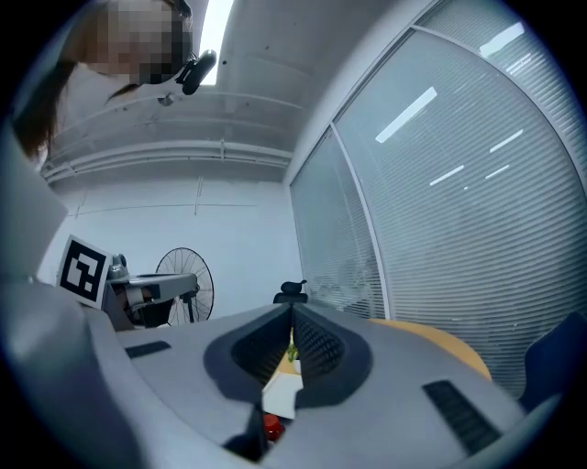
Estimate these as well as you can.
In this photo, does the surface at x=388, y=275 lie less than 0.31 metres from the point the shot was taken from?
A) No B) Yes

A

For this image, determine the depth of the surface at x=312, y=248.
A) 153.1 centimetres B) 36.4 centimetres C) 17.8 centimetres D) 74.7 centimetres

A

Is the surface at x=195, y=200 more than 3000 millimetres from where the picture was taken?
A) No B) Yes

A

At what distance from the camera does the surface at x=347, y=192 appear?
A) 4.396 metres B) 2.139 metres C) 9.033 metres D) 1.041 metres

D

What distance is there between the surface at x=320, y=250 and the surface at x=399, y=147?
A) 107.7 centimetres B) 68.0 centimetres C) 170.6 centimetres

A

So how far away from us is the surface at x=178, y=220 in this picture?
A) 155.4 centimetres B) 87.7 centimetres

A

